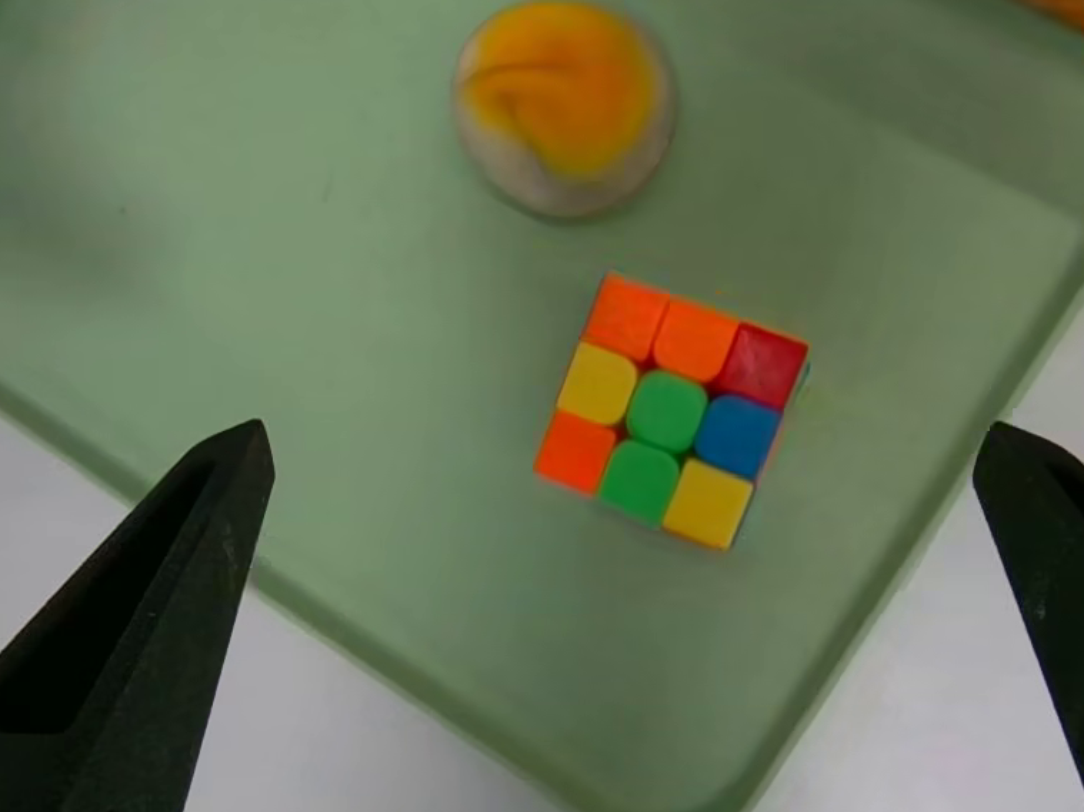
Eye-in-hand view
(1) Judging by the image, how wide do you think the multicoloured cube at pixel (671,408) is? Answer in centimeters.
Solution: 5.5cm
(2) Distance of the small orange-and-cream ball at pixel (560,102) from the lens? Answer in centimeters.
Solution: 25.5cm
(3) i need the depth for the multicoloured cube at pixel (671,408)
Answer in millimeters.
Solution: 235mm
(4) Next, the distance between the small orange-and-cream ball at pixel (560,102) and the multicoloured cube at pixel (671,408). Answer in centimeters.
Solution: 9.3cm
